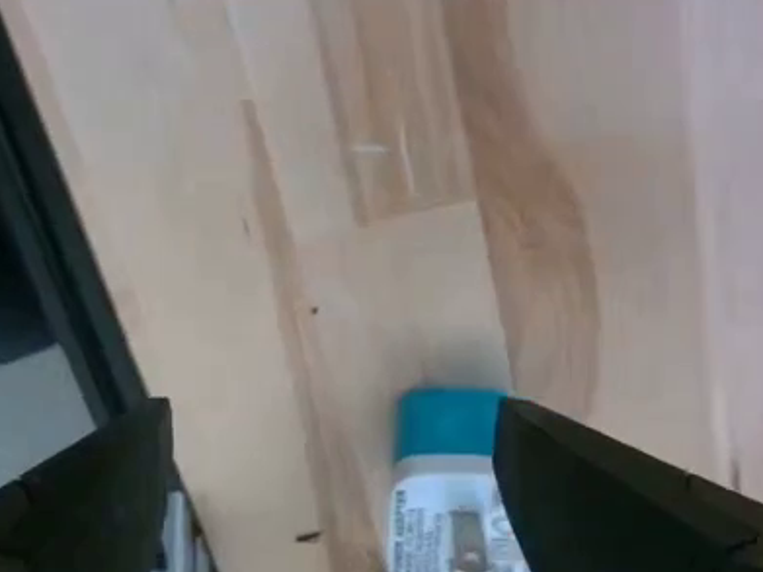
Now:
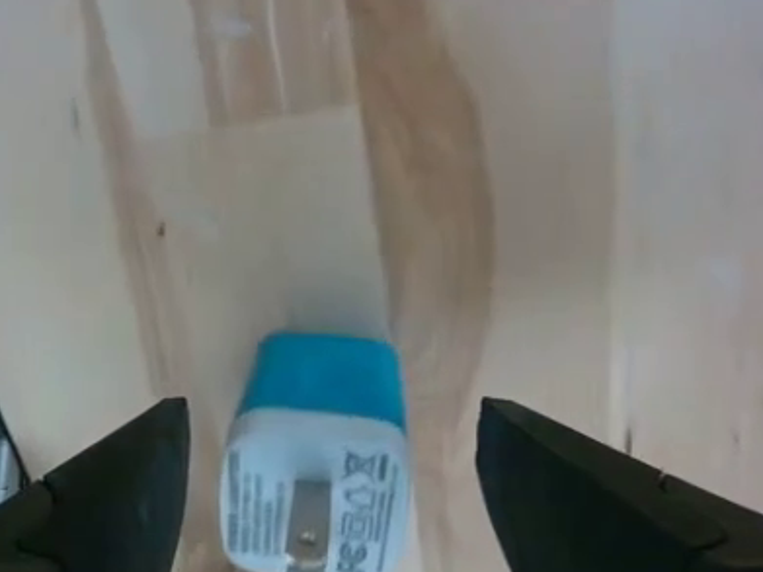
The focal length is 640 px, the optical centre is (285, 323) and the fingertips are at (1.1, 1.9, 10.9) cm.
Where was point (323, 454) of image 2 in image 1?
[474, 489]
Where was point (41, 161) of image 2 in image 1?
[217, 262]
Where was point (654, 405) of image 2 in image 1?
[758, 437]
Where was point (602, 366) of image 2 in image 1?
[704, 405]
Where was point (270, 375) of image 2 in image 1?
[417, 426]
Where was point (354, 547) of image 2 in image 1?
[501, 567]
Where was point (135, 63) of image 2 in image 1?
[293, 182]
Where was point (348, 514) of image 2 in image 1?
[495, 539]
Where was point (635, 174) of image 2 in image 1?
[718, 243]
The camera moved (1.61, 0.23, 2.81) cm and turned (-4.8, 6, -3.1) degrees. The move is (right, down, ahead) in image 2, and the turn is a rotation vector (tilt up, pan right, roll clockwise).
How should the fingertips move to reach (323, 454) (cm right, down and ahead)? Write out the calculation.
Same point in image 1: (474, 489)
Lens distortion: small
Corrected for the turn = (474, 489) rotated by (4.8, -6, 3.1) degrees = (393, 437)
Disparity in x = 393 - 323 = 70 px
Pixels from centre = 393 - 285 = 108 px
Depth = (focal length × move right - pixels from centre × move ahead) / disparity = (640 × 1.61 - 108 × 2.81) / 70 = (1030.4 - 303.48) / 70 = 726.92 / 70 = 10.4 cm
Right of the camera = (x - centre x) × depth / focal length = (323 - 285) × 10.4 / 640 = 0.6 cm
Down from the camera = (y - centre y) × depth / focal length = (454 - 323) × 10.4 / 640 = 2.1 cm
Offset = (right, down, depth) - fingertips = (0.6, 2.1, 10.4) - (1.1, 1.9, 10.9) = (-0.5, 0.2, -0.5) cm
Is that point where the fingertips would close? yes
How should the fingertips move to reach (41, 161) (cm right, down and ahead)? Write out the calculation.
Same point in image 1: (217, 262)
Lens distortion: small
Corrected for the turn = (217, 262) rotated by (4.8, -6, 3.1) degrees = (152, 200)
Disparity in x = 152 - 41 = 111 px
Pixels from centre = 152 - 285 = -133 px
Depth = (focal length × move right - pixels from centre × move ahead) / disparity = (640 × 1.61 - (-133) × 2.81) / 111 = (1030.4 - (-373.73)) / 111 = 1404.13 / 111 = 12.6 cm
Right of the camera = (x - centre x) × depth / focal length = (41 - 285) × 12.6 / 640 = -4.8 cm
Down from the camera = (y - centre y) × depth / focal length = (161 - 323) × 12.6 / 640 = -3.2 cm
Offset = (right, down, depth) - fingertips = (-4.8, -3.2, 12.6) - (1.1, 1.9, 10.9) = (-5.9, -5.1, 1.7) cm
Is that point where the fingertips would close? no
